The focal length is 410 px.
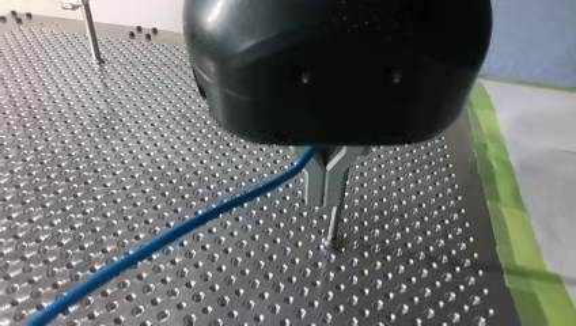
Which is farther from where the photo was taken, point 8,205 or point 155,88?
point 155,88

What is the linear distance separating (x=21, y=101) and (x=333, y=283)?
0.47 meters

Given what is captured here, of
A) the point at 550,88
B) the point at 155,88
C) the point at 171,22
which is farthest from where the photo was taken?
the point at 171,22

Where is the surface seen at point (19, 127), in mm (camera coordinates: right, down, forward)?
(-321, -57, 486)

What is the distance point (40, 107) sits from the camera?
52.2 centimetres

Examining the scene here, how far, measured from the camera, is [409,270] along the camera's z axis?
359mm

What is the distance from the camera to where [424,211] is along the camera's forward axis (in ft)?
1.39

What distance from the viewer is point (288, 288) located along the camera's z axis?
13.21 inches

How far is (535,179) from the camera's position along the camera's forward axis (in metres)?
0.49

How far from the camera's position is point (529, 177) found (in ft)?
1.60

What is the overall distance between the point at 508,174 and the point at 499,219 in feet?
0.29

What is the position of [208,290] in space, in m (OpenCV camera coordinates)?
(-0.067, 0.091, 0.329)

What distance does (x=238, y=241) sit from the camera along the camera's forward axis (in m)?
0.37

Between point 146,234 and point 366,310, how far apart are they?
0.20 meters

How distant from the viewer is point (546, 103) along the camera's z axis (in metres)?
0.65

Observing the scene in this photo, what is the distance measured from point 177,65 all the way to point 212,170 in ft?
0.90

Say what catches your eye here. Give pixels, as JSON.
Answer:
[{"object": "cable", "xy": [204, 220]}]
